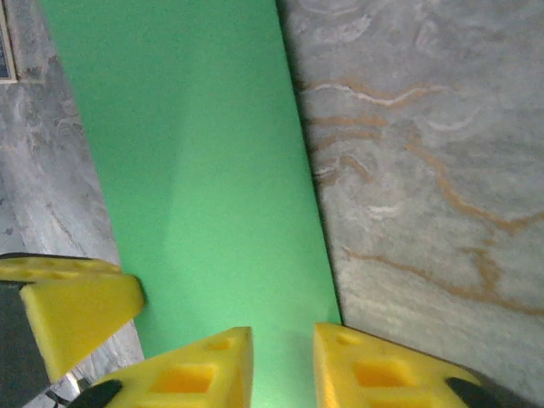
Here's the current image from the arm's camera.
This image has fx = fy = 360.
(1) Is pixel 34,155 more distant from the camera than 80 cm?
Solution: no
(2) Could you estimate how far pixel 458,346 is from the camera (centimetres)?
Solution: 6.8 cm
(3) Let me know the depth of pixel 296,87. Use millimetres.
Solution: 81 mm
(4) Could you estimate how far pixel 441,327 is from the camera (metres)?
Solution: 0.069 m
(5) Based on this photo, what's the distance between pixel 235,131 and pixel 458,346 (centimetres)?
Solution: 6.9 cm
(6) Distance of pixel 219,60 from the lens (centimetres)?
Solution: 8.8 cm
